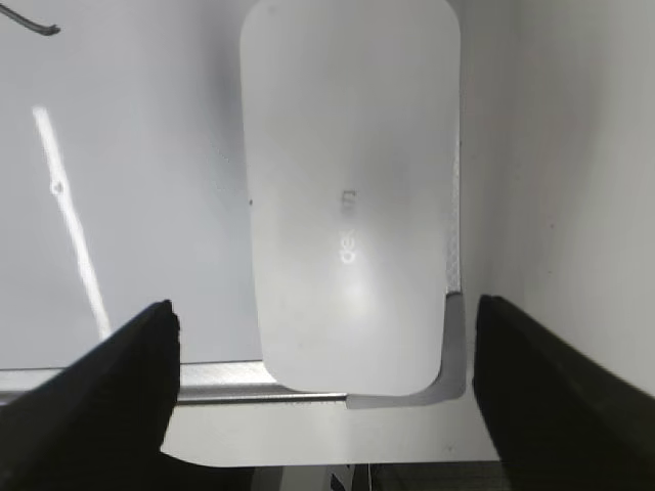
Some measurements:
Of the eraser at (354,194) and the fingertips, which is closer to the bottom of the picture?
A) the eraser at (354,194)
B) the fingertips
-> B
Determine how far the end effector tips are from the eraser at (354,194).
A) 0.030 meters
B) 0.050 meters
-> B
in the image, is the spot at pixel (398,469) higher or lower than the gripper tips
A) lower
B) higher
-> A
